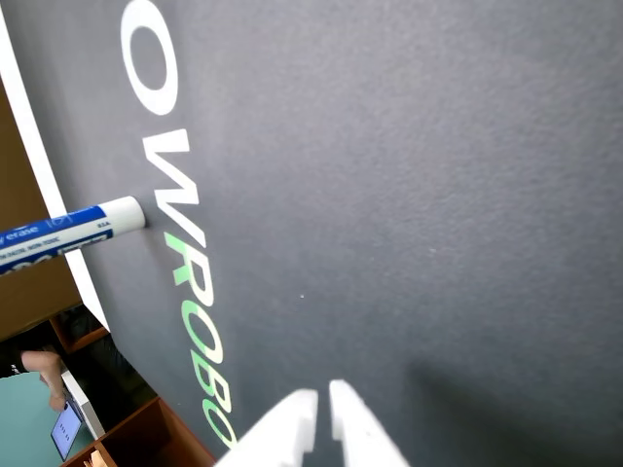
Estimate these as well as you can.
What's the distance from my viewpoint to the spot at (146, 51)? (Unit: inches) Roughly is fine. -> 5 in.
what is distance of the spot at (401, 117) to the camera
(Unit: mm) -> 71 mm.
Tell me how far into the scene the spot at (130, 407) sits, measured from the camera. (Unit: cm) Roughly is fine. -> 188 cm.
